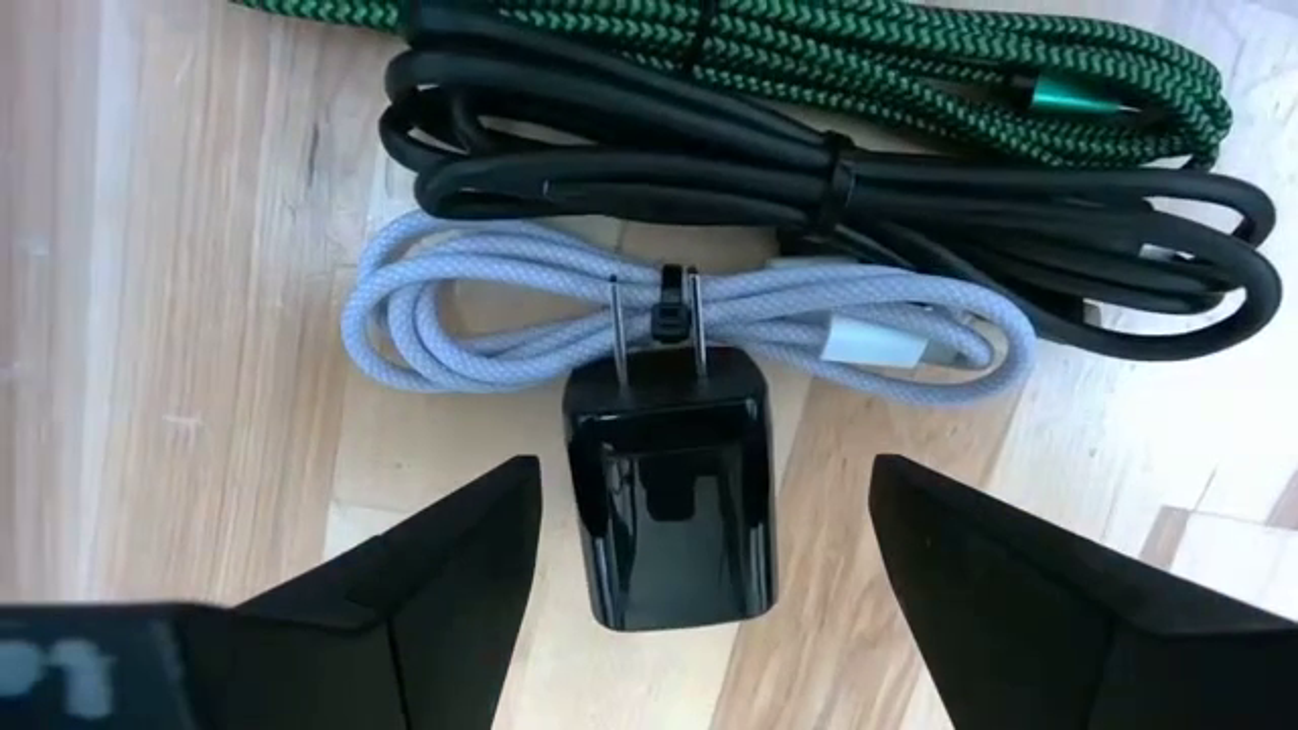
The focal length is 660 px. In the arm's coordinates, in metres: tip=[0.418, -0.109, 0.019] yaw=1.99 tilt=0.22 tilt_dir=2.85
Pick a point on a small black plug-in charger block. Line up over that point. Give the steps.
Small black plug-in charger block: at (666, 493)
Spot straight below the gripper: (714, 486)
Gap right in the image ≈ -0.010 m
Gap up in the image ≈ 0.002 m
Image right, in the arm's axes = (cos(yaw), sin(yaw)) = (cos(1.99), sin(1.99)) = (-0.407, 0.913)
Image up, in the arm's axes = (-sin(yaw), cos(yaw)) = (-0.913, -0.407)
Move = gap right * image right + gap up * image up = -0.010 * (-0.407, 0.913) + 0.002 * (-0.913, -0.407) = (0.002, -0.010) m
New position = tip + move = (0.418, -0.109) + (0.002, -0.010) = (0.420, -0.119) m
Length of the move = sqrt(0.002^2 + (-0.010)^2) = 0.010 m
Already lined up (within 0.02 m)? 0.010 < 0.02, so yes
